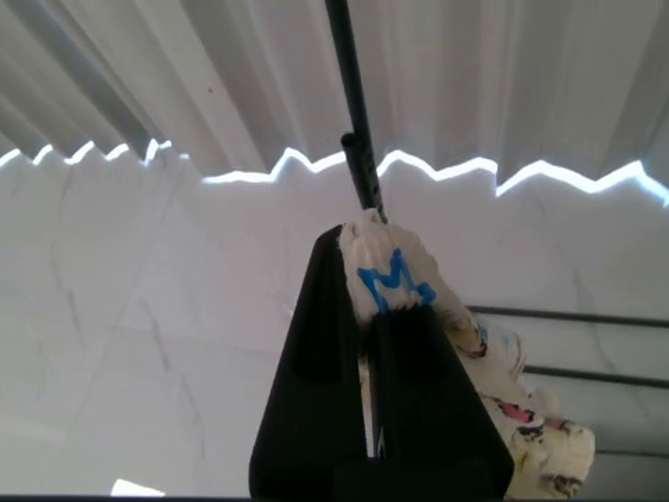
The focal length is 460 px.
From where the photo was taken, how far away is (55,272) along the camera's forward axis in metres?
1.52

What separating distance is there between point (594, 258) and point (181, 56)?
1193 millimetres

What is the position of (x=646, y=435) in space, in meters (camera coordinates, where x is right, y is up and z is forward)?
(0.669, -0.398, 1.001)

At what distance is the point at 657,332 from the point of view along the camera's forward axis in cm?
108.5

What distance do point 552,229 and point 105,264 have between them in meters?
1.39

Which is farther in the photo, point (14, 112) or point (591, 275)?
point (14, 112)

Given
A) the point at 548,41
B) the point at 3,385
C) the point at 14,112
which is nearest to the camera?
the point at 548,41

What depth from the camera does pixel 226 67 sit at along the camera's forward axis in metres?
1.20

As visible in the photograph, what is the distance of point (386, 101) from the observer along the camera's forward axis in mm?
1210

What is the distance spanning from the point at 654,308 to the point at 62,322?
5.484 feet

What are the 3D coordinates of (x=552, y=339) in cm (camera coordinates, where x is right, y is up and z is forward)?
(52.9, -21.5, 112.6)

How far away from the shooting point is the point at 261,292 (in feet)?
4.40

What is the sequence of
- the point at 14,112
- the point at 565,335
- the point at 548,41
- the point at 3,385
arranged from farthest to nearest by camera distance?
the point at 14,112
the point at 3,385
the point at 565,335
the point at 548,41

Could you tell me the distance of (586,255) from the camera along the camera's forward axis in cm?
120.3

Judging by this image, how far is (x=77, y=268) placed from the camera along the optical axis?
1.51 meters

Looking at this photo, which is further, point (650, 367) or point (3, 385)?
point (3, 385)

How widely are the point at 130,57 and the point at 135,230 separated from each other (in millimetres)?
576

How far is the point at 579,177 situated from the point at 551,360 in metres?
0.53

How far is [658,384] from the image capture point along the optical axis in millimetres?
1035

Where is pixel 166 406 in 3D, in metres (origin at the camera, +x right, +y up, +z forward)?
(-0.462, -0.428, 1.224)

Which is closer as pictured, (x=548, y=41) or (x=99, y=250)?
(x=548, y=41)

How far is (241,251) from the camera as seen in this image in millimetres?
1415

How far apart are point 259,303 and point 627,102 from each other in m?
1.05
